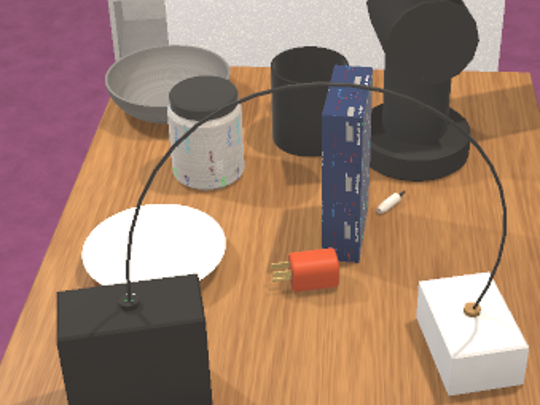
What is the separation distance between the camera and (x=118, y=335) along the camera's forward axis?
81.3cm

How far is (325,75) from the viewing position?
1214mm

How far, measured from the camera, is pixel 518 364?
0.880 meters

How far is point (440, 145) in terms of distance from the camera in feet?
3.724

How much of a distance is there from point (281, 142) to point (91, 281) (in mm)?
292

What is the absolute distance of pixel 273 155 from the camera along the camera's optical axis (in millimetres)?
1191

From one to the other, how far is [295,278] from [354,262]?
0.079 meters

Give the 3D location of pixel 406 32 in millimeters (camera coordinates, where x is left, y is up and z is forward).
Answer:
(-139, 172, 1036)

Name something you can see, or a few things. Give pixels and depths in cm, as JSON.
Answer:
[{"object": "mug", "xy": [301, 104], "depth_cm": 114.5}, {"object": "plug", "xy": [309, 270], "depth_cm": 98.2}, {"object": "jar", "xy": [214, 141], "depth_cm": 109.6}, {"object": "box", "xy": [346, 161], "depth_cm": 96.3}]

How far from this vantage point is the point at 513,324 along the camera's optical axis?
2.919 feet

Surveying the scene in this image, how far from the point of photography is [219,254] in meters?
1.021

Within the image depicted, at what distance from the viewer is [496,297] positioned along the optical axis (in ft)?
3.011

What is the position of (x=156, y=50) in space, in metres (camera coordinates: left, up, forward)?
(0.144, 0.194, 1.311)
